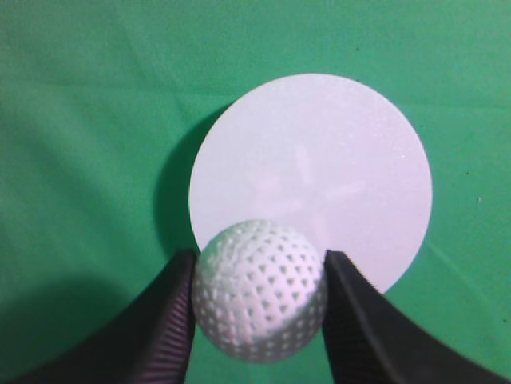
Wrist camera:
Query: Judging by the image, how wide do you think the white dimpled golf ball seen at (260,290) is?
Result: approx. 3.4 centimetres
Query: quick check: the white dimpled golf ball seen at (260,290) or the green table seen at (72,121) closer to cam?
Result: the white dimpled golf ball
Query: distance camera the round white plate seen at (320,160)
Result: approx. 19.3 centimetres
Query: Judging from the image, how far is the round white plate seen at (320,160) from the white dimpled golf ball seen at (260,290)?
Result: approx. 10.8 centimetres
